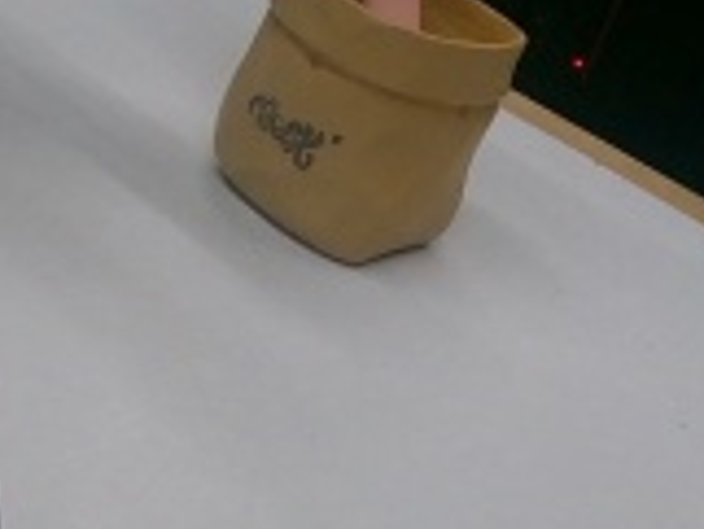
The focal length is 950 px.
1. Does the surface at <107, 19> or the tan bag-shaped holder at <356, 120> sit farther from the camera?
The surface at <107, 19>.
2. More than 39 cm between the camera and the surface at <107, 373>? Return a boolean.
False
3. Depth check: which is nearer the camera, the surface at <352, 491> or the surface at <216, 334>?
The surface at <352, 491>.
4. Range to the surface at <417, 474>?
22.7 cm.
